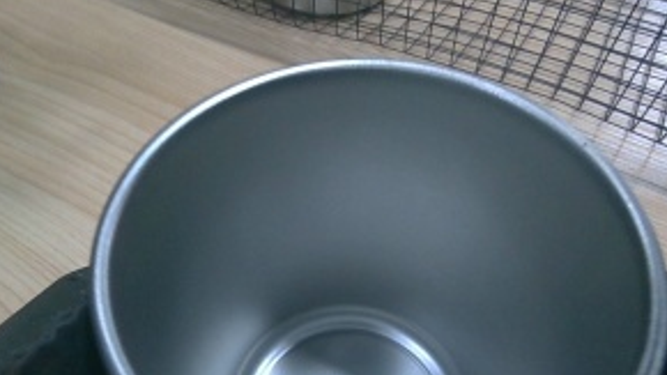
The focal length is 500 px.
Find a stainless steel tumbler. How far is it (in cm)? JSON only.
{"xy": [382, 302], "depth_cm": 12.5}
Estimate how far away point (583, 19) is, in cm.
29.3
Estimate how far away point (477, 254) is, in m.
0.102
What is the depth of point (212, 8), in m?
0.309
